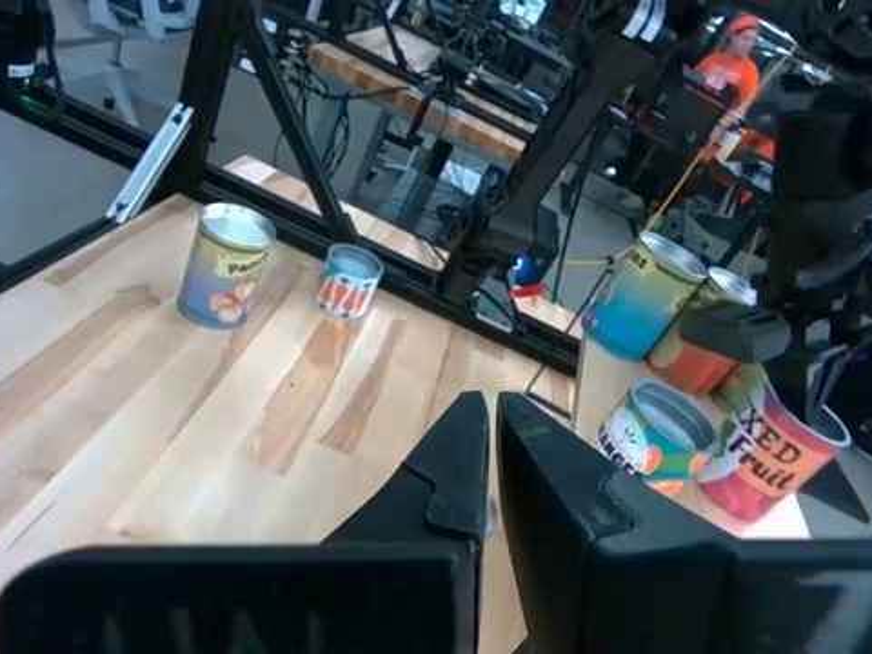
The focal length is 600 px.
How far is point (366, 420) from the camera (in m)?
0.548
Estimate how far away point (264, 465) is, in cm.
45.9
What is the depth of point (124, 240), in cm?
60.3
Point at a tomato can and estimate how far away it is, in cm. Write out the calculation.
Position in the image: (654, 436)
Opposite edges: (619, 405), (697, 467)
Size in the image = √((697 - 619)² + (467 - 405)²) = 100 px
Physical size ≈ 5.7 cm
Depth = focal length · physical size / size in the image = 600 · 5.7 / 100 = 34.2 cm
